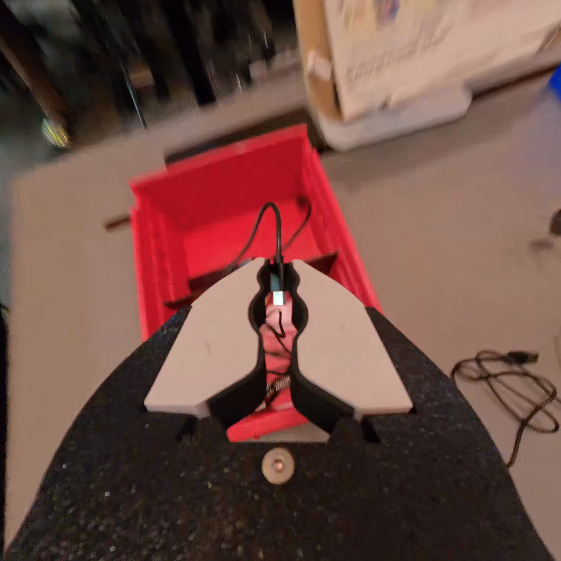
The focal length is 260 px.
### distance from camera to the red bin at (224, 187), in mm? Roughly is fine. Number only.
339

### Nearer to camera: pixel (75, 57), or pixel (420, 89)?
pixel (420, 89)

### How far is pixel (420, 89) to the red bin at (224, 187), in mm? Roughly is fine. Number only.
246

